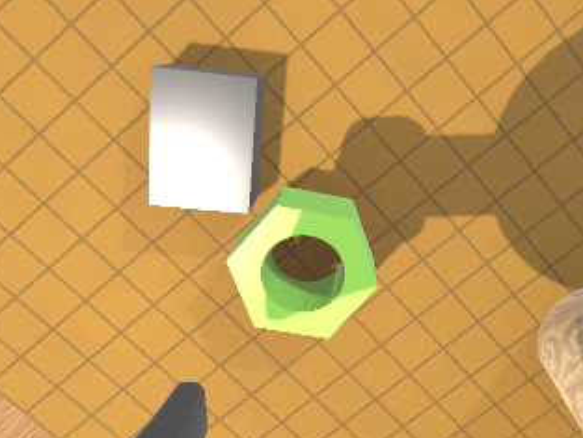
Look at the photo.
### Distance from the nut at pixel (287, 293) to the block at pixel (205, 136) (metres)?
Around 0.055 metres, point to point.

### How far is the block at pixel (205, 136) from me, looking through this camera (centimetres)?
It's roughly 15.1 centimetres from the lens.

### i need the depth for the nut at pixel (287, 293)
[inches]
Roughly 6.7 inches.

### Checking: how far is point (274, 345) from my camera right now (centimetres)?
Its depth is about 19.0 centimetres.

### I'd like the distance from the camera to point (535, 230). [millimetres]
The depth is 167 millimetres.

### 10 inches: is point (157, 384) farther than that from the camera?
No.

